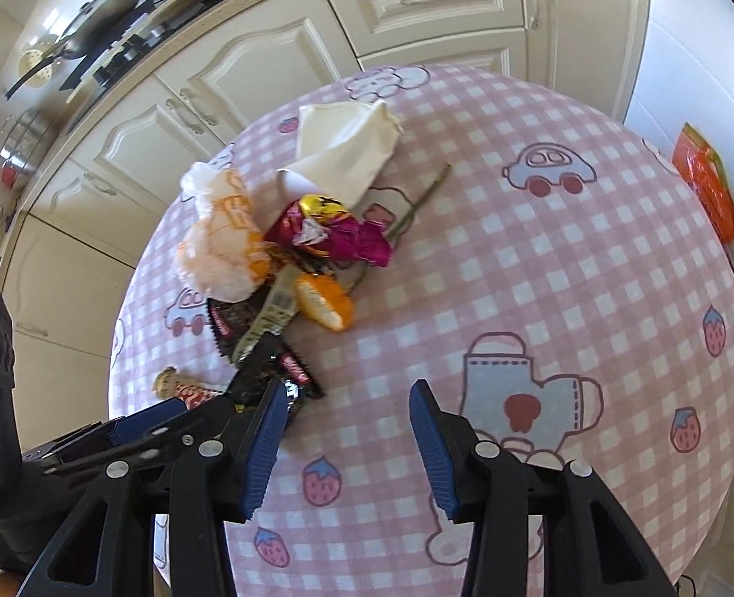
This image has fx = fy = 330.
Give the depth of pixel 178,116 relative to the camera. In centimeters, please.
61.6 cm

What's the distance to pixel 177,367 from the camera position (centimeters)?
23.6 cm

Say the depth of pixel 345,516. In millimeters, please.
163 mm

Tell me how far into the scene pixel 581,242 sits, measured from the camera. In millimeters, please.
170 mm

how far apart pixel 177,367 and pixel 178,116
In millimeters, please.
704 mm

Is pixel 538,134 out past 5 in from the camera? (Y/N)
Y

